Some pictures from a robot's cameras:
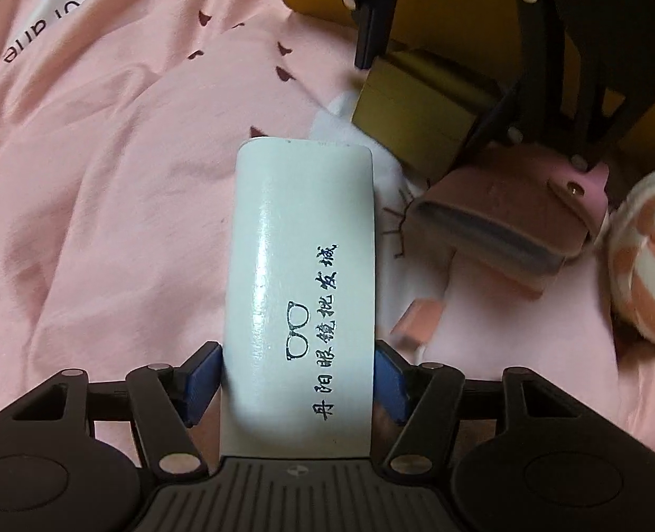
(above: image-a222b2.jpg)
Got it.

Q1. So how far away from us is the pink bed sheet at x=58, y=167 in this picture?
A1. Estimated at 193 mm.

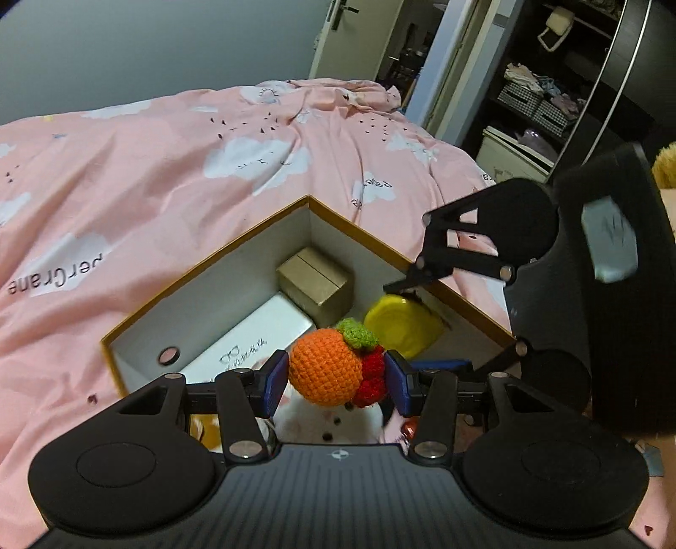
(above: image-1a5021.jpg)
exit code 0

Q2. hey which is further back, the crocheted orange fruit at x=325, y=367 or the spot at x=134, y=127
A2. The spot at x=134, y=127 sits farther back.

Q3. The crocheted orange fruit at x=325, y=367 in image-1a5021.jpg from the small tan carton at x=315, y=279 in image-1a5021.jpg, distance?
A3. My estimate is 156 mm.

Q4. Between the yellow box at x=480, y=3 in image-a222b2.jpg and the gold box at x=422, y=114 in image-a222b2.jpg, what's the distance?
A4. Around 60 mm, point to point.

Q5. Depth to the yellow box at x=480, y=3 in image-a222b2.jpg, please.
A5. 134 mm or so.

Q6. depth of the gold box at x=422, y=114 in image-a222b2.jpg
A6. About 158 mm.

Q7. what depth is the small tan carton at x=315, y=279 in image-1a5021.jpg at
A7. Estimated at 287 mm.

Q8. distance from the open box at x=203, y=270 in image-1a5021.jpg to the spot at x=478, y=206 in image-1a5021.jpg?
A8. roughly 197 mm

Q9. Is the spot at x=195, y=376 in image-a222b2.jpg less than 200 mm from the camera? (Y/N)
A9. Y.

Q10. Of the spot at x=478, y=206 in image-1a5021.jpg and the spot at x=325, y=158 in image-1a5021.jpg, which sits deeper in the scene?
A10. Probably the spot at x=325, y=158 in image-1a5021.jpg.

